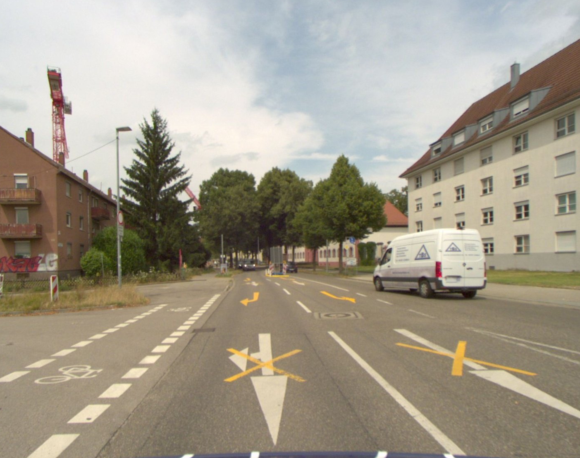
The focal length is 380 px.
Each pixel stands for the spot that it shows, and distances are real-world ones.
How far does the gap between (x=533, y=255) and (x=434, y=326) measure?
26.4 meters

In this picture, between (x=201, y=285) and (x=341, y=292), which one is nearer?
(x=341, y=292)

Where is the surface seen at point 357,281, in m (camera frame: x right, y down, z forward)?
(4.83, 4.00, 28.45)

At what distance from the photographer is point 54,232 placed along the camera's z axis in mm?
29464

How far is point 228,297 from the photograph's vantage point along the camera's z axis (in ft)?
53.7

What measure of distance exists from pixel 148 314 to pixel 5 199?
24.2m

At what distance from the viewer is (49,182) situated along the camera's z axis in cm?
2974

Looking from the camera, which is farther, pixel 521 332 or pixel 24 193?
pixel 24 193

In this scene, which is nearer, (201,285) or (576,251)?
(201,285)

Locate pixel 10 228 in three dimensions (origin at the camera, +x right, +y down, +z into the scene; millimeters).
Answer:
(-22132, -4, 27756)

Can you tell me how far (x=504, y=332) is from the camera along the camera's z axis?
8.36 m

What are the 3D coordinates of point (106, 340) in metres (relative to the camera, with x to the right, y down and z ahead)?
(-4.19, 2.52, 7.92)

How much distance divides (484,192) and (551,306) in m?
25.8

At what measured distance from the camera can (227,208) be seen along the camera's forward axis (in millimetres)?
52760

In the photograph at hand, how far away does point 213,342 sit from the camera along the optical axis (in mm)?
7625

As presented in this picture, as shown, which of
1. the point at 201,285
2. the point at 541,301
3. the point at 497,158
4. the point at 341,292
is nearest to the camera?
the point at 541,301

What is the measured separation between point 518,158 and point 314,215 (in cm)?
1980

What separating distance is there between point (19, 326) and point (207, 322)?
5.66 metres

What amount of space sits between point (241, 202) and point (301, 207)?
12.2m

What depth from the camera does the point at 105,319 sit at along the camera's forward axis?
1120 cm

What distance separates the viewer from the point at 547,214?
1176 inches

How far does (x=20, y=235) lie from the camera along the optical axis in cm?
2782

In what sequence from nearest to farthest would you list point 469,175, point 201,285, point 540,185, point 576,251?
point 201,285 → point 576,251 → point 540,185 → point 469,175
